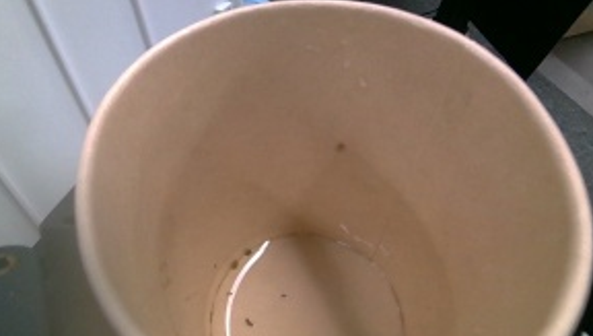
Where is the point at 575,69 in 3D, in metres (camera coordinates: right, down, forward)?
(1.027, -0.369, 1.718)

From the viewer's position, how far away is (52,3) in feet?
0.378

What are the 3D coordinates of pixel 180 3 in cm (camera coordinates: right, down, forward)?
(-4.3, -6.1, 15.9)

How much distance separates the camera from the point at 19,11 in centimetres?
10.8

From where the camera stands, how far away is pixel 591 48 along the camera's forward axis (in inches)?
71.00

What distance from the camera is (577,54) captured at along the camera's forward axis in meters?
1.772

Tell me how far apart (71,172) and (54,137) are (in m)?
0.015

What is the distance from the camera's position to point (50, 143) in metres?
0.132

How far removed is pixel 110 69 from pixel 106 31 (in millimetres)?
13

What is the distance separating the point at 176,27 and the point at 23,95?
0.064 meters

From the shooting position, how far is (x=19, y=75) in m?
0.115

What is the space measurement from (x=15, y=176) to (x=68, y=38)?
44mm

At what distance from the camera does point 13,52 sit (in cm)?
11.1

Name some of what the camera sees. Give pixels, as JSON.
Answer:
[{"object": "cup", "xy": [338, 205]}]

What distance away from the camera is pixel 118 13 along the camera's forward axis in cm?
13.7
